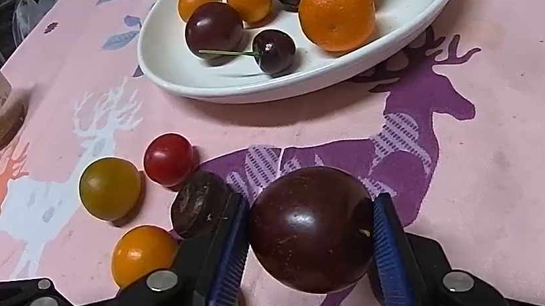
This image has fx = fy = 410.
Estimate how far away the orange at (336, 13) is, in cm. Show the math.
Actual span ≈ 4.4 cm
Edges: (299, 19), (374, 8)
Span in the image = √((374 − 299)² + (19 − 8)²) = 76 px
Distance = focal length × actual span ÷ span in the image = 410 × 4.4 ÷ 76 = 23.7 cm
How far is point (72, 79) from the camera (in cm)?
36.9
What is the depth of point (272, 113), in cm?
24.3
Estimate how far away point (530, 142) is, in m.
0.172
